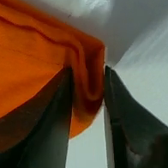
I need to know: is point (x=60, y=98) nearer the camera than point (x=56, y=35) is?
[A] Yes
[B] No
A
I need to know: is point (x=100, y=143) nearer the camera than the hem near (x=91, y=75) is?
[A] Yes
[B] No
B
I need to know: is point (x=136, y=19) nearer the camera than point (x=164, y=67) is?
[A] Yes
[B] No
A
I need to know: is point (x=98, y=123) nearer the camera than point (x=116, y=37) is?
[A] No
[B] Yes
A
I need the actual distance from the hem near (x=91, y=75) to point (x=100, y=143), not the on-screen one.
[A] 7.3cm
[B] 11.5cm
A
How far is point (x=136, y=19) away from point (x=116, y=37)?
1.3cm
